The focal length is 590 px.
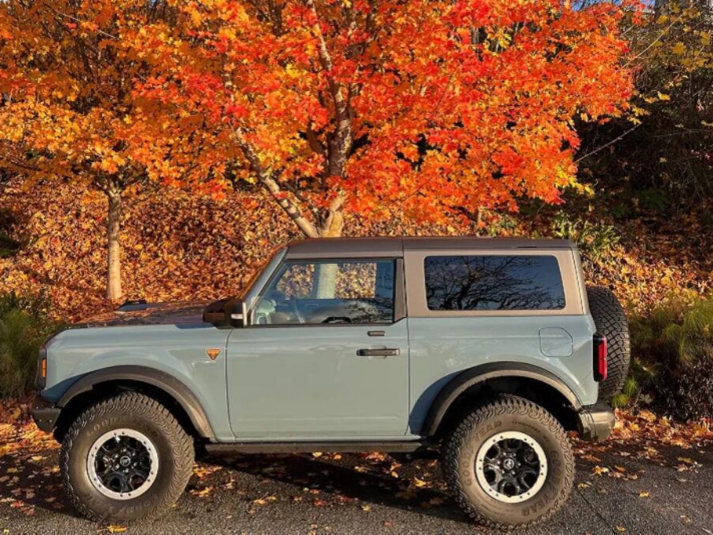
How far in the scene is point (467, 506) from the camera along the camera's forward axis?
371cm

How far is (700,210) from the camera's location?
1335cm

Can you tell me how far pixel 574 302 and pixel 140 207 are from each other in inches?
505

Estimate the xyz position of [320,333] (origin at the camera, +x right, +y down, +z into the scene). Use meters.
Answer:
(-0.23, 0.42, 3.81)

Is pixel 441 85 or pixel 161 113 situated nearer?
pixel 441 85

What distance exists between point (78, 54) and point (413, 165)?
5.57m

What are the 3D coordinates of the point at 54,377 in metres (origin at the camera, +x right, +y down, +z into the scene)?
(-1.97, 0.72, 3.82)

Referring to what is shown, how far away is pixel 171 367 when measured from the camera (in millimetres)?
3783

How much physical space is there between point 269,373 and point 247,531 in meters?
0.96

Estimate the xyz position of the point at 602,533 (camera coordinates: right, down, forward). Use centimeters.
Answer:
(149, 161, 364)

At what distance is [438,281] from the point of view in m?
3.92

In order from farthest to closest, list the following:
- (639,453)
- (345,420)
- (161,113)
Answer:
(161,113), (639,453), (345,420)

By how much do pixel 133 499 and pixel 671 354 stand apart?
5322mm

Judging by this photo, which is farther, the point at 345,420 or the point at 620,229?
the point at 620,229

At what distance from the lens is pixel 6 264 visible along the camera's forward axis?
41.7 ft

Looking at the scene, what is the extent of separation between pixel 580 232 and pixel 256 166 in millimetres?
7956

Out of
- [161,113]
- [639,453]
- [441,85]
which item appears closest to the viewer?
[639,453]

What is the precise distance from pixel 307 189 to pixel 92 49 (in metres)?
4.02

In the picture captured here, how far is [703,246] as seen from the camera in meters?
12.3

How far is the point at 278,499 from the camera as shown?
4073 millimetres

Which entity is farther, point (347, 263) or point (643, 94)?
point (643, 94)

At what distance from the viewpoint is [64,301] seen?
36.3 ft

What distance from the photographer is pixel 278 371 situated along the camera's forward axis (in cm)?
378
